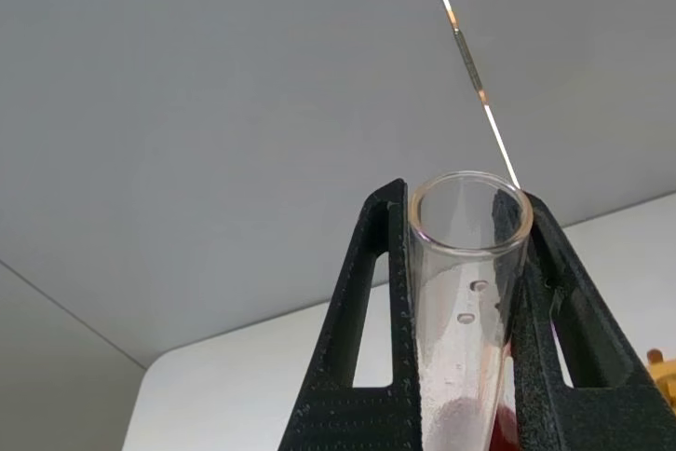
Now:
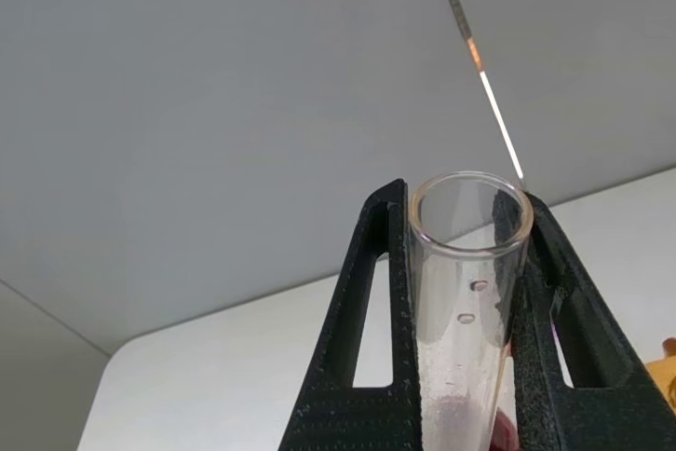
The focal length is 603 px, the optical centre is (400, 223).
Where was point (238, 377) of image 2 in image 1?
[268, 387]
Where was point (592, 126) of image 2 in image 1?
[586, 161]
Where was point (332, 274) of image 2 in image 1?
hidden
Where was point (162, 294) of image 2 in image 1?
[195, 312]
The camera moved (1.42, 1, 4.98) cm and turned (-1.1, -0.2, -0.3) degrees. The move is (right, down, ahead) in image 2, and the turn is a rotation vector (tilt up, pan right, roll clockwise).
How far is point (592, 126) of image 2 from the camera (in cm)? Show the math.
Match in image 1: (586, 161)
Lens distortion: small
Corrected for the turn = (586, 161) rotated by (1.1, 0.2, 0.3) degrees = (589, 150)
Disparity in y = 150 - 126 = 24 px
Pixels from centre = 150 - 223 = -73 px
Depth = (focal length * move down - pixels from centre * move ahead) / disparity = (603 * 1 - (-73) * 4.98) / 24 = (603 - (-363.54)) / 24 = 966.54 / 24 = 40.3 cm
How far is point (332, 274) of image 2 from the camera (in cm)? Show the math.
Match in image 1: hidden, so can't triangulate
Depth by eye ~ 49.2 cm
